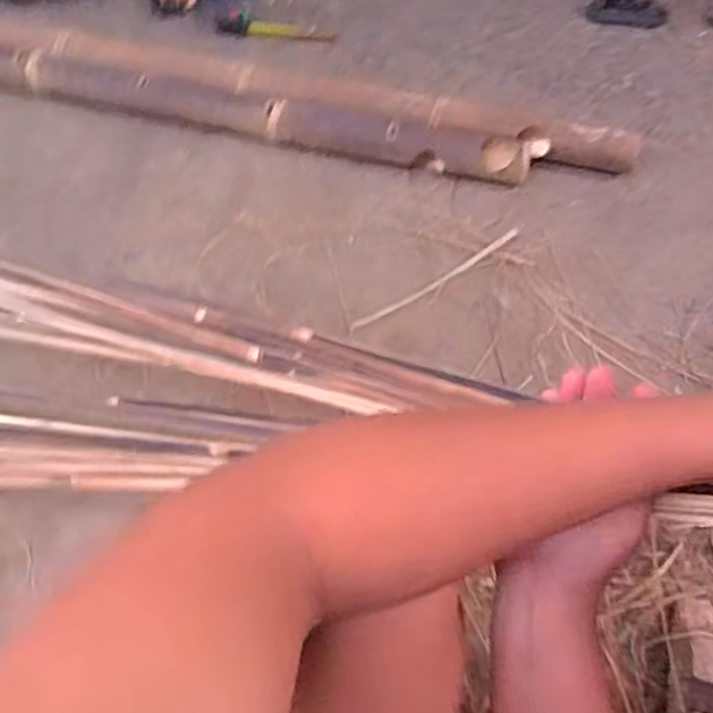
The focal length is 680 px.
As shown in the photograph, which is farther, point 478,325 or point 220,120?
point 220,120

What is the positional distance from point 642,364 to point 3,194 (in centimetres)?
107.8

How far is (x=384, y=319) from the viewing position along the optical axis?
109.6 cm

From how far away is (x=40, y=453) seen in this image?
26.39 inches

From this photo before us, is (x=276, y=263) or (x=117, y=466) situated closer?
(x=117, y=466)

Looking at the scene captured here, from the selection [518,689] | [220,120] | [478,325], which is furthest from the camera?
[220,120]

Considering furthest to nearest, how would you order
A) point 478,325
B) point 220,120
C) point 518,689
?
1. point 220,120
2. point 478,325
3. point 518,689

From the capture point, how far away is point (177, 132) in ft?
4.075

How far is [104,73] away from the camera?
1246 mm

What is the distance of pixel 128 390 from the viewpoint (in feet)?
3.210

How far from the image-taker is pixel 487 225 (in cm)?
121.5

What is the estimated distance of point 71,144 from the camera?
117.3cm

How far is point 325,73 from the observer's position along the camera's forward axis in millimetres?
1304

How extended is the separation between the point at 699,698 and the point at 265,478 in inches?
24.64

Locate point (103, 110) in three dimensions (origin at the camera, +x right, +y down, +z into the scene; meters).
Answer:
(-0.480, -0.469, 1.216)

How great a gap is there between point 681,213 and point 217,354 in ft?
3.289

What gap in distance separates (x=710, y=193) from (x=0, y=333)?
4.135 feet

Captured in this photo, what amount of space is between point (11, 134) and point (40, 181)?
0.384ft

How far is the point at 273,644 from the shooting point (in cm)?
26.4

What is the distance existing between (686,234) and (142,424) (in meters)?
1.025

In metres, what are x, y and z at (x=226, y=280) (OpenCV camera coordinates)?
(-0.222, -0.133, 1.113)

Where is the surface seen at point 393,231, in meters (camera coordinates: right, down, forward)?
(0.062, -0.229, 1.198)
